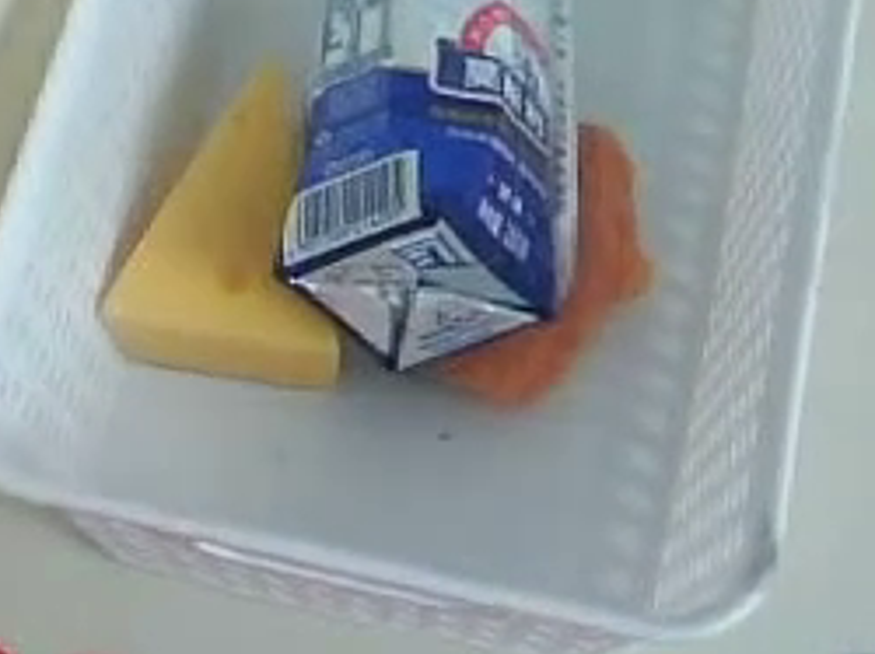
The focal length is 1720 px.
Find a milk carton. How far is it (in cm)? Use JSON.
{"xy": [432, 124], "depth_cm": 34.3}
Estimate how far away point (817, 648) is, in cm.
37.6
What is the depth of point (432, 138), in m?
0.34
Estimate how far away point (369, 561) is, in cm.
29.4
